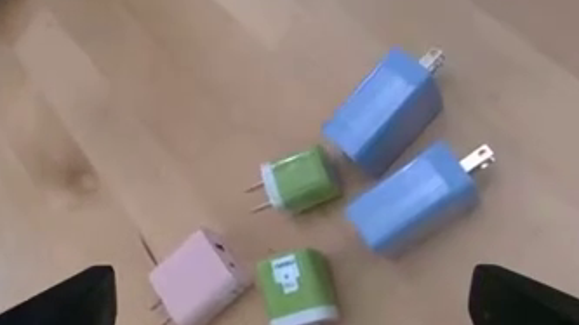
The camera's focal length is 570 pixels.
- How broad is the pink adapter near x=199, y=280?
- 4.9cm
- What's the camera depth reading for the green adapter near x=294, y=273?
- 28.7cm
